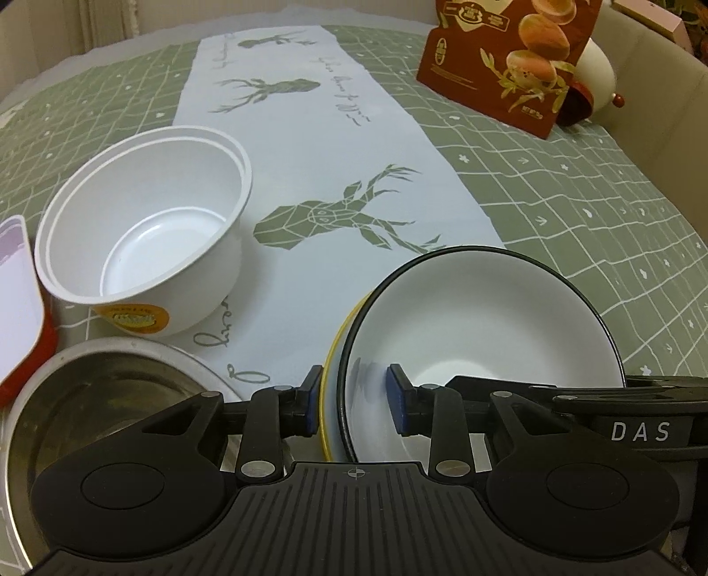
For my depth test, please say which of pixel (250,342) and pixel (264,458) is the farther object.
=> Pixel (250,342) is the more distant one.
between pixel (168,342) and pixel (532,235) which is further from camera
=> Pixel (532,235) is further away.
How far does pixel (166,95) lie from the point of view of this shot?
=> It's roughly 0.380 m from the lens.
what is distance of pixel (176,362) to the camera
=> Approximately 0.131 m.
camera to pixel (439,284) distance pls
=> Roughly 0.159 m.
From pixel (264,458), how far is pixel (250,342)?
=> Around 0.143 m, point to point.
